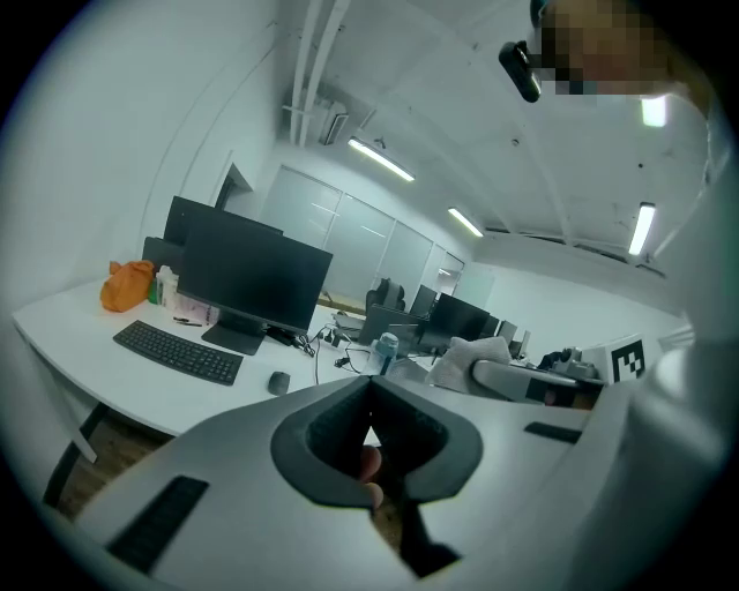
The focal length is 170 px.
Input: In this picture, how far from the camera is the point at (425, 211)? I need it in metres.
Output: 3.6 meters
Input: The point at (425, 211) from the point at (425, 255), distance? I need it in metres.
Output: 1.0 meters
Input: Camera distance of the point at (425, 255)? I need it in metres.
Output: 3.9 meters
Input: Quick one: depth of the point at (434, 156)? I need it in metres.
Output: 2.6 meters
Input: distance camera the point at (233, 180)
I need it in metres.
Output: 1.8 meters
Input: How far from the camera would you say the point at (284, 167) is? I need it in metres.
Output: 2.4 meters
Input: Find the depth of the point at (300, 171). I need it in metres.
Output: 2.5 meters
